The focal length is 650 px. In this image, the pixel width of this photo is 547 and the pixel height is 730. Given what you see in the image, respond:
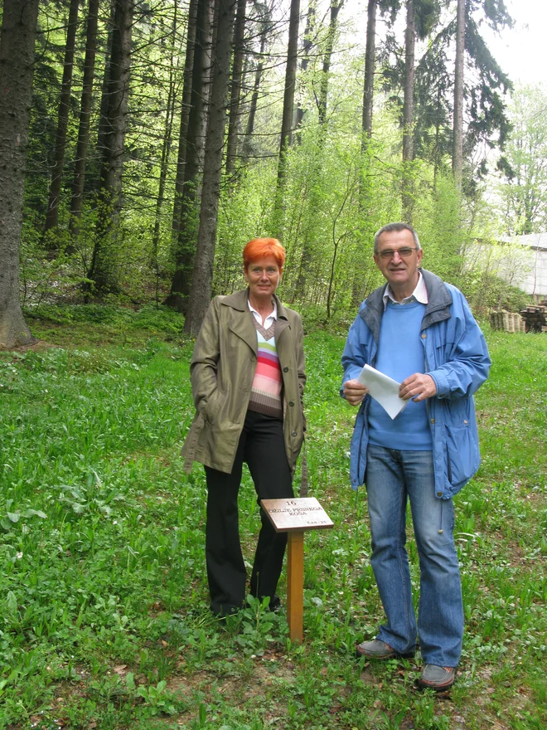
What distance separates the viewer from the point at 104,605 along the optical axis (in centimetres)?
370

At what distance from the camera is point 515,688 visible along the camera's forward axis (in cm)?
340

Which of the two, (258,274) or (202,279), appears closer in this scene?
(258,274)

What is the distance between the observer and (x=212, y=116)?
41.1 feet

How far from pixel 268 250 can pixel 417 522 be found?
1686 millimetres

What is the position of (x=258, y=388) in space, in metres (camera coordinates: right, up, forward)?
(-0.09, -0.14, 3.74)

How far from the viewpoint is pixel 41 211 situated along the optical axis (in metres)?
21.2

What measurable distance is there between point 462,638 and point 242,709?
135 centimetres

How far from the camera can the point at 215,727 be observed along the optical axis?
112 inches

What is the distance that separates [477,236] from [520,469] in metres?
22.8

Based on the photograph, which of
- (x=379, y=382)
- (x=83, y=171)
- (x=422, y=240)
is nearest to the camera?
(x=379, y=382)

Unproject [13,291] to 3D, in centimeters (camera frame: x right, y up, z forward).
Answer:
(-380, 107, 958)

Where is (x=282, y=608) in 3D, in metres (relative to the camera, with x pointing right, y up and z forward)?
(0.05, -1.47, 3.94)

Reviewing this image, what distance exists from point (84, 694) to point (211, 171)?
431 inches

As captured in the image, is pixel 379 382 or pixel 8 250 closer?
pixel 379 382

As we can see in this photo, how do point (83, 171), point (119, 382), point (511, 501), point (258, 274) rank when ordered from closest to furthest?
point (258, 274), point (511, 501), point (119, 382), point (83, 171)

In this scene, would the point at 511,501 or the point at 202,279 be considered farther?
the point at 202,279

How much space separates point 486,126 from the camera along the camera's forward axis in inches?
1223

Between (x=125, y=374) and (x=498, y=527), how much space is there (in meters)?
5.67

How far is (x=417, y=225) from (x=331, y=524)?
24833mm

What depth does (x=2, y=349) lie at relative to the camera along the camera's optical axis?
9.30m

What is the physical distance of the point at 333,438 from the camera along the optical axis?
8008 millimetres

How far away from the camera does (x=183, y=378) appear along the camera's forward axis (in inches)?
380
